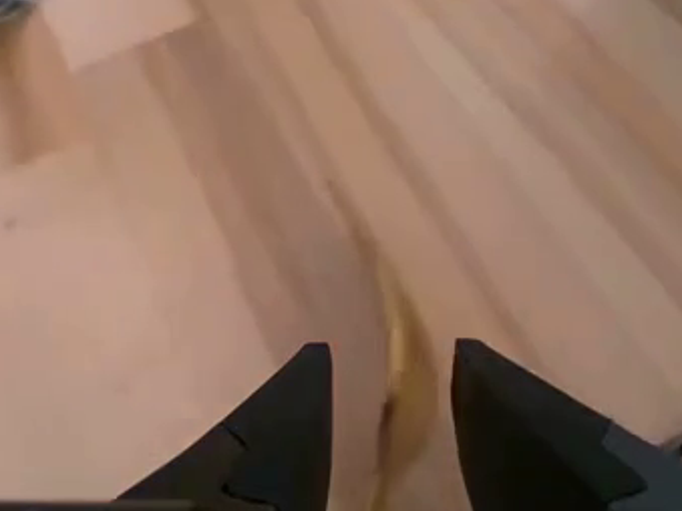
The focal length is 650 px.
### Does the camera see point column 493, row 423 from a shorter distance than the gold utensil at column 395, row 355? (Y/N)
Y

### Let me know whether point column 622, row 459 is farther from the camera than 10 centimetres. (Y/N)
N

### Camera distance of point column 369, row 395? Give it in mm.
142 millimetres

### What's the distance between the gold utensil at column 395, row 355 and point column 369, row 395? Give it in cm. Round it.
1 centimetre

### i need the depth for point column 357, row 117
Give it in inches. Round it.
7 inches

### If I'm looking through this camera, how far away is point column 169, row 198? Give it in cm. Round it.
17 centimetres

